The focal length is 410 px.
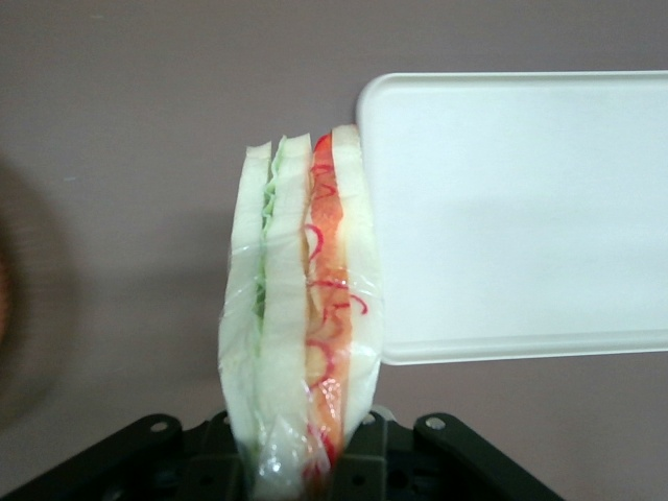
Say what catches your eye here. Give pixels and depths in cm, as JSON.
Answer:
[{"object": "tray", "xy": [522, 209], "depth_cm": 38.2}, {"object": "sandwich", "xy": [304, 313], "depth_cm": 11.2}]

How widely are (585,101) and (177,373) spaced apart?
1.511 feet

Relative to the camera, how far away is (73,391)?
38.2 cm

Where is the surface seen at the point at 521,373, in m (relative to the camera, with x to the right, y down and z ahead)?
(0.184, 0.117, 0.403)

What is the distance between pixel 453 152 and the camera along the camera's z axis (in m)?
0.372

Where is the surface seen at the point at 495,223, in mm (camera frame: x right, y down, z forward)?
(150, -30, 382)

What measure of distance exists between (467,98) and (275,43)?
0.179 meters

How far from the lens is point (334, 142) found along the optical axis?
16.3cm

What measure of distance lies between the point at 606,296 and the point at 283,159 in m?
0.382

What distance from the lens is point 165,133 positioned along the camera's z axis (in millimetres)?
360

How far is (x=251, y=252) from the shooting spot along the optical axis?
130 mm

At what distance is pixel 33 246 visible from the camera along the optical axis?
36.5 centimetres

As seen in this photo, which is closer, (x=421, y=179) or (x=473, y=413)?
(x=421, y=179)

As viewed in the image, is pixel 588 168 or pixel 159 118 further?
pixel 588 168

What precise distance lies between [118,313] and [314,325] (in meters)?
0.333

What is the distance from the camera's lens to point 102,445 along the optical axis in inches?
4.11

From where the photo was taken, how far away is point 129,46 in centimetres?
35.0

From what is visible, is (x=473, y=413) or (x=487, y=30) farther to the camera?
(x=473, y=413)
